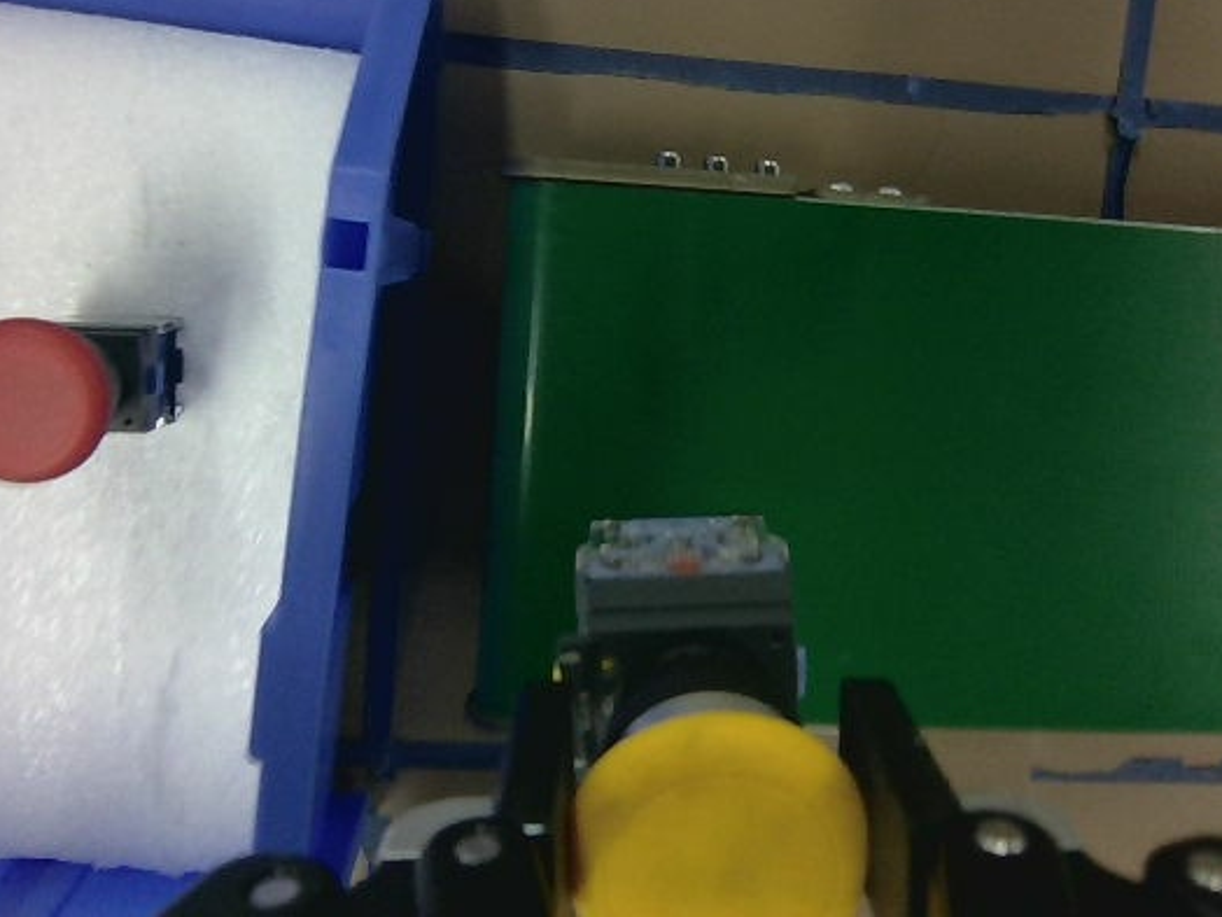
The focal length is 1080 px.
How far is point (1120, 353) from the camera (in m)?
0.311
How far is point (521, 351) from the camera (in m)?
0.297
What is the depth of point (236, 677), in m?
0.332
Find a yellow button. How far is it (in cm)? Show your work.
Location: (719, 813)
Opposite edges: (574, 814), (864, 814)
Apparent span = 864 - 574 = 290 px
True span ≈ 3.5 cm
Distance = focal length × true span / apparent span = 1080 × 3.5 / 290 = 13.0 cm
